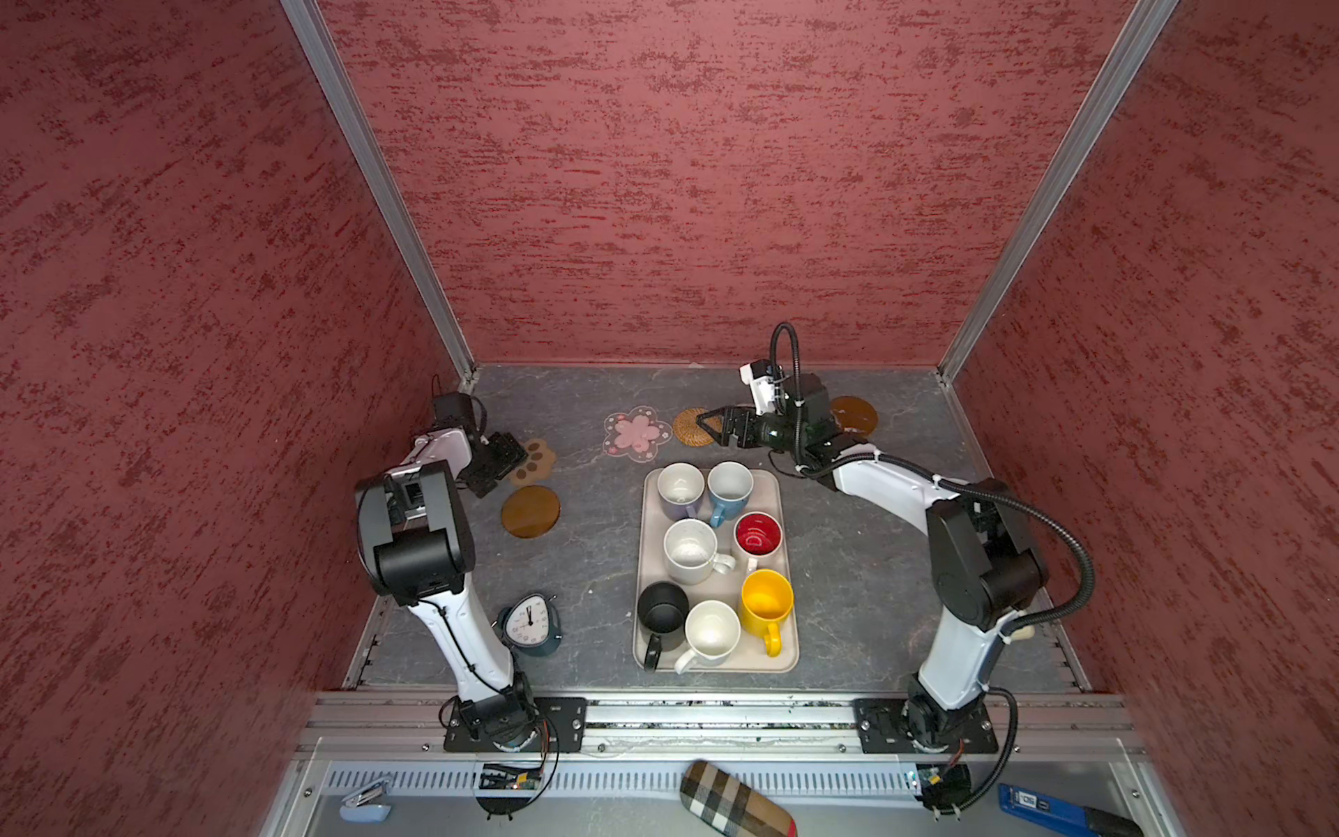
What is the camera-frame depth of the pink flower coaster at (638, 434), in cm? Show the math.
Actual size: about 15.2 cm
Edge pixels: (603, 434), (672, 434)
Apparent size = 672 - 603 = 69 px
Focal length: about 500 px
Distance = focal length * actual size / apparent size = 500 * 15.2 / 69 = 110.1 cm
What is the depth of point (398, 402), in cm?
99.4
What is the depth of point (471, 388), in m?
1.24
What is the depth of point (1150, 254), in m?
0.73
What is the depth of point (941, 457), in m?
1.08
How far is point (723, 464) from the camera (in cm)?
93.7
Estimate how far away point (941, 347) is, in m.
1.22
